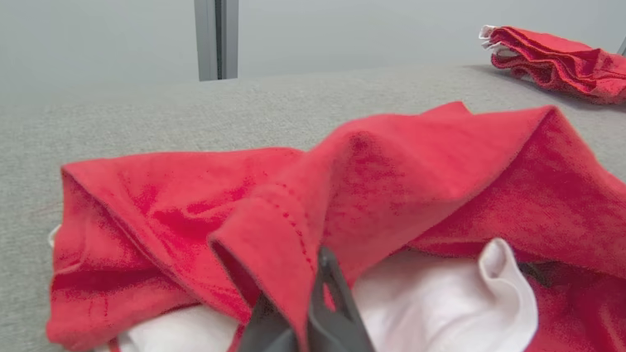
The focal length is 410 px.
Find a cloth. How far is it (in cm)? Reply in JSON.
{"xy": [608, 79], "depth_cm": 37.6}
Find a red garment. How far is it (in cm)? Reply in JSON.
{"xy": [438, 180], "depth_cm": 12.6}
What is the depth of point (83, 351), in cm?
13.9
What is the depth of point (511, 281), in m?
0.135
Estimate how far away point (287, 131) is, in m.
0.271
